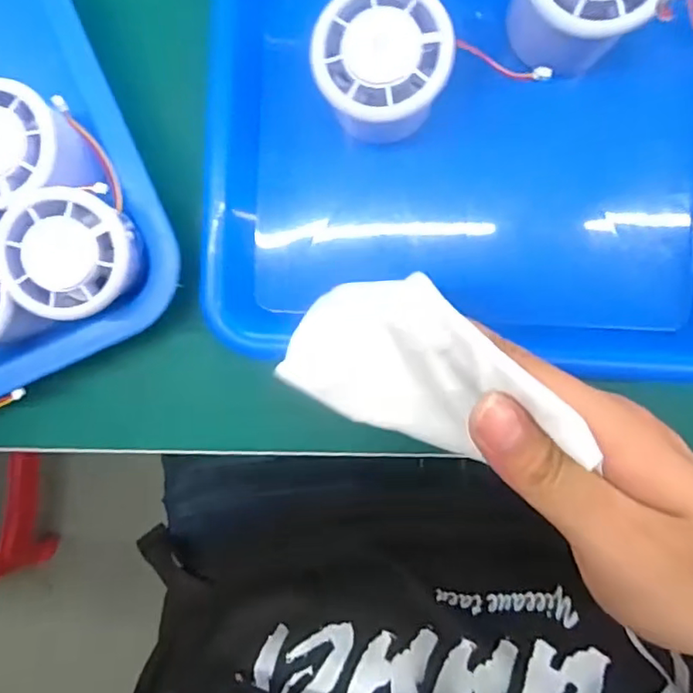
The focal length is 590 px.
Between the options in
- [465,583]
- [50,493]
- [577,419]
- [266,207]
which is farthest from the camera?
[50,493]

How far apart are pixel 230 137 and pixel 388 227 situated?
8.9cm

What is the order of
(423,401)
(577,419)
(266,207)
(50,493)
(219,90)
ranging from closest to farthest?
(577,419), (423,401), (219,90), (266,207), (50,493)

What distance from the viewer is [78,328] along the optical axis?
284 millimetres

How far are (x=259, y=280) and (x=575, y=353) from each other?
157 millimetres

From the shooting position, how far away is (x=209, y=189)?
0.899 ft

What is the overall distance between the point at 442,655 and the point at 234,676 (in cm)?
10.8

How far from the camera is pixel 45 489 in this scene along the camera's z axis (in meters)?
1.166

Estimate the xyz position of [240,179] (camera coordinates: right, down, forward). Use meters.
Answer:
(-0.053, -0.085, 0.285)

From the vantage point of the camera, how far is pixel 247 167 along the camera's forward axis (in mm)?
289

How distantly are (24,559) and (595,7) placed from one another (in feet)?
3.879

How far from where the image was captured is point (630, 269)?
0.285 metres

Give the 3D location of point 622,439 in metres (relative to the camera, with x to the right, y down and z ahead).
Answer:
(0.090, 0.030, 0.202)

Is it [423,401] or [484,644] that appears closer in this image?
[423,401]

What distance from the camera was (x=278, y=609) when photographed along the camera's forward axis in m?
0.339

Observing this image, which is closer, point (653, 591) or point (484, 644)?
point (653, 591)

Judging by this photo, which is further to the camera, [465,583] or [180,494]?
[180,494]

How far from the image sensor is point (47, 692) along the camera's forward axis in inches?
44.25

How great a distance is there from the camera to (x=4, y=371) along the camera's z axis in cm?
28.8

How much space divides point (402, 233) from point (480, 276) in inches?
1.70

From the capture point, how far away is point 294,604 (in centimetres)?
33.7

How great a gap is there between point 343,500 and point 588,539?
7.86 inches

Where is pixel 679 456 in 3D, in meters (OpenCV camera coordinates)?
(0.107, 0.035, 0.202)
